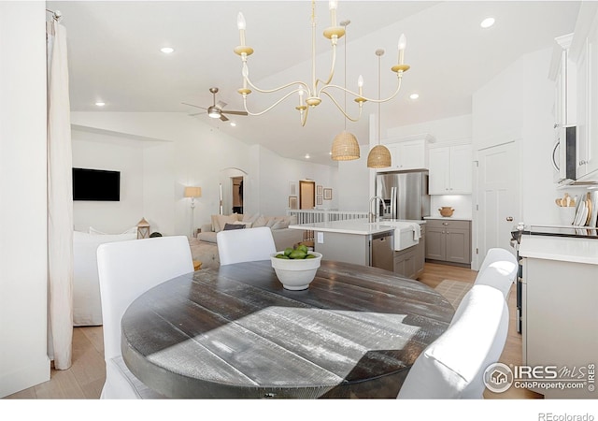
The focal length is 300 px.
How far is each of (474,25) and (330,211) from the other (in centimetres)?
451

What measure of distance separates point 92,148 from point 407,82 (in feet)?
19.5

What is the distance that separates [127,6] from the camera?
8.37ft

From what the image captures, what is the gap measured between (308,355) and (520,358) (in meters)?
2.23

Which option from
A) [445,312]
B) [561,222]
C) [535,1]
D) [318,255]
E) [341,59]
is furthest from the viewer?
[341,59]

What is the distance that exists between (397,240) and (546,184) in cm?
208

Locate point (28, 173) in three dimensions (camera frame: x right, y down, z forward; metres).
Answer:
(-1.73, -0.24, 1.93)

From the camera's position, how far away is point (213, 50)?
3.60 m

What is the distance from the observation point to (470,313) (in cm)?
57

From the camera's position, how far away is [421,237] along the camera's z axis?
432 centimetres

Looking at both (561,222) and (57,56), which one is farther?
(561,222)

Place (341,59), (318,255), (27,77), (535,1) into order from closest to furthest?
(318,255) < (27,77) < (535,1) < (341,59)

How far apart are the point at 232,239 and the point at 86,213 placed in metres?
5.20

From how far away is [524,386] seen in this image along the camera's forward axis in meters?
1.81

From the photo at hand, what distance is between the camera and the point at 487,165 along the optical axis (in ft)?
15.2

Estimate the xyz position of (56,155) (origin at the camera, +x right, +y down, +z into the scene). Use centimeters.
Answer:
(-170, -38, 211)

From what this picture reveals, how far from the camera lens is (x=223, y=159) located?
7.92m

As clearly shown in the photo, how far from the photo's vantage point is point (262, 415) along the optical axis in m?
0.67

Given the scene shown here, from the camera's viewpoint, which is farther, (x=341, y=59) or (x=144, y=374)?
(x=341, y=59)

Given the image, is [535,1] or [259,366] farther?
[535,1]

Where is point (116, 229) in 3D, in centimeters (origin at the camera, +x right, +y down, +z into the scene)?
(-382, 40, 629)

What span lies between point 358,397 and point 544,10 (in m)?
4.21

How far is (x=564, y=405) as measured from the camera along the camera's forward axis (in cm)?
74
